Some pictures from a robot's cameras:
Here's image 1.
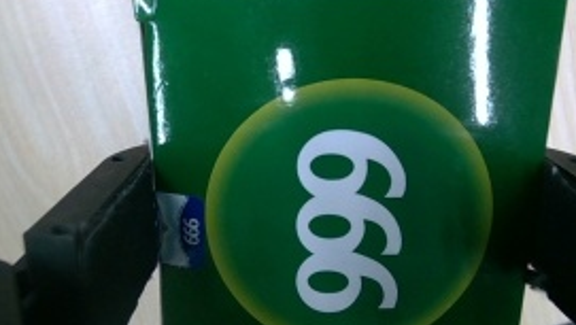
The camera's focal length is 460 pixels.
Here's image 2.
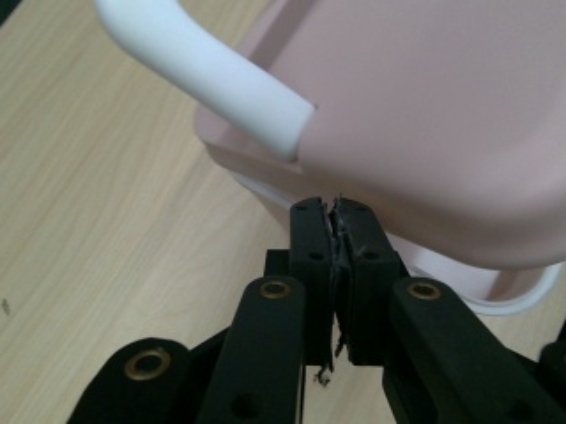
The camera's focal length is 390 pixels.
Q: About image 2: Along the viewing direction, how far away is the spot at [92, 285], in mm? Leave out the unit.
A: 324
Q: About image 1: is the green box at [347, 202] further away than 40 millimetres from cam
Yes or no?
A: yes
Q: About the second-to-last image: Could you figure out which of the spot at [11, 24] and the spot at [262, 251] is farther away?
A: spot at [11, 24]
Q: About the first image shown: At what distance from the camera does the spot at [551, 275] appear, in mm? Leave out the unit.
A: 83
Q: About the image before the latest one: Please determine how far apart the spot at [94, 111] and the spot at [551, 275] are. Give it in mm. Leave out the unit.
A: 215
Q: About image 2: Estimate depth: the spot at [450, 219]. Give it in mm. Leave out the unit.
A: 112
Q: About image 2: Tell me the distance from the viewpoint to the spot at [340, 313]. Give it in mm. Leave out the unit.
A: 87
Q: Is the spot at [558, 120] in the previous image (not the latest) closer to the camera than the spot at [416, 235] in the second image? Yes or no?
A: no
